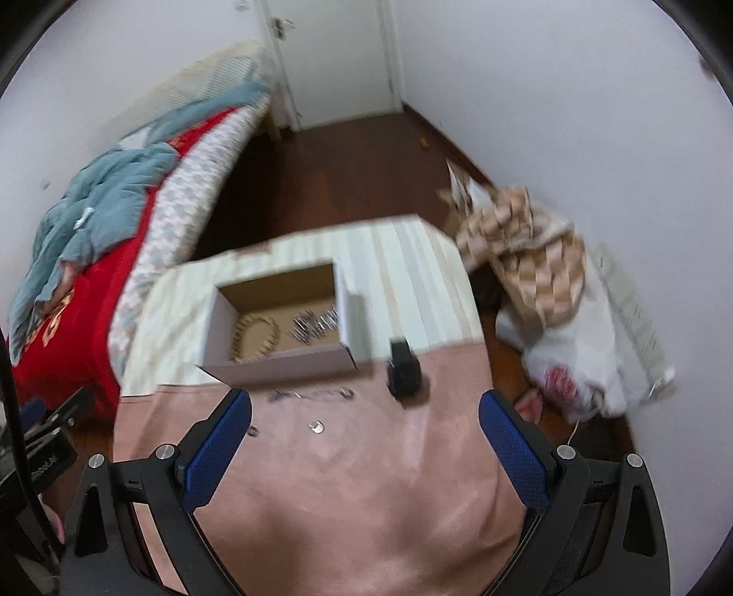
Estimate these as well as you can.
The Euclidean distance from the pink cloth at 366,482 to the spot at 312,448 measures 73 mm.
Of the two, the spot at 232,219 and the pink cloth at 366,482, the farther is the spot at 232,219.
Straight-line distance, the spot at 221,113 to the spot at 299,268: 1547 mm.
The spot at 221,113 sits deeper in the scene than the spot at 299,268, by 824 mm.
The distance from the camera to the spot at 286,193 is 1421 mm.
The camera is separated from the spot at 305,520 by 245 mm.
